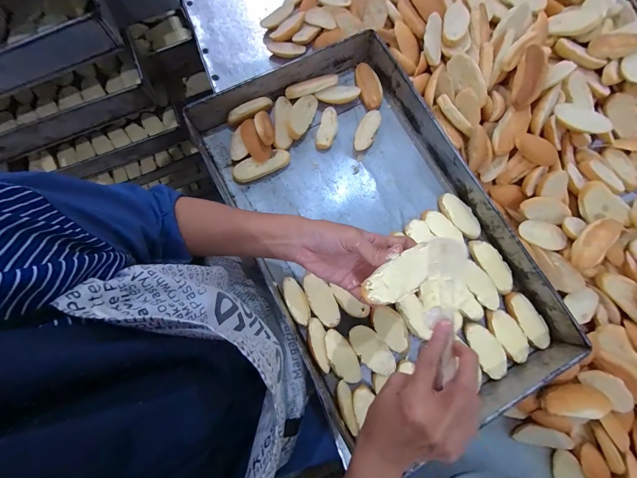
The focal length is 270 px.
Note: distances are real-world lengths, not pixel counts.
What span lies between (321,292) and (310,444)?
0.251 metres

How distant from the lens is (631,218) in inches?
18.04

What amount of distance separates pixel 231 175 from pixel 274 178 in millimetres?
75

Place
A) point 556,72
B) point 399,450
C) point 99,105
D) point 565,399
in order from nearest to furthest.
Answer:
point 399,450 < point 565,399 < point 556,72 < point 99,105

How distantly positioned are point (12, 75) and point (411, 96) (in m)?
0.596

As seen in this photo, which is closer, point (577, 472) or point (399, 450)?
point (399, 450)

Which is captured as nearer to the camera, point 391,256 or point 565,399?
point 391,256

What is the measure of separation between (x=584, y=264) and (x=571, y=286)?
1.66 inches

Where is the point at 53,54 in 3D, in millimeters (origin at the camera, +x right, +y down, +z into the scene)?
(-374, -260, 386)

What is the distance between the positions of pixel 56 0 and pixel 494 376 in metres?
0.866

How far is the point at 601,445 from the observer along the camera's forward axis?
1.236 feet

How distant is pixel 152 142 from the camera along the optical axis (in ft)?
1.985

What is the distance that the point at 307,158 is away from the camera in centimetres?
50.0

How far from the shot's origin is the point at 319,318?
43.1cm

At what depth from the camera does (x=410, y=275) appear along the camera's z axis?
28.3cm

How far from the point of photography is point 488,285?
431 mm

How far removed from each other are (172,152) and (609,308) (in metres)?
0.989

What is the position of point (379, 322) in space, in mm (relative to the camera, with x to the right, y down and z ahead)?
(97, 131, 430)

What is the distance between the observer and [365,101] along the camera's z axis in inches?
20.07

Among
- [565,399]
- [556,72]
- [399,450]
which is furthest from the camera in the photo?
[556,72]

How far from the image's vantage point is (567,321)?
1.308ft

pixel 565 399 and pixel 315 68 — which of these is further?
pixel 315 68

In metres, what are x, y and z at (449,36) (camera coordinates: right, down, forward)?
(0.217, -0.337, 0.456)
